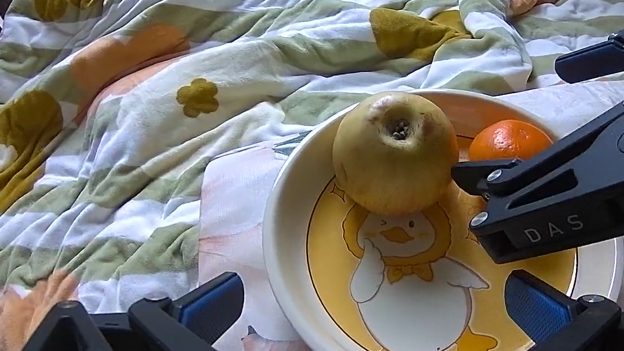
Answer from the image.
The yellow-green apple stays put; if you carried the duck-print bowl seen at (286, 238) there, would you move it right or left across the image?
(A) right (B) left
A
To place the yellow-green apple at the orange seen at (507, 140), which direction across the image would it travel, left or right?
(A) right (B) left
A
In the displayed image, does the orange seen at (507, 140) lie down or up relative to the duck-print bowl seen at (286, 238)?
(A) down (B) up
B
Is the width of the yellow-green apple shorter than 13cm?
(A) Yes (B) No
A
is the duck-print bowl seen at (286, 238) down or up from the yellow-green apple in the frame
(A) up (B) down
B
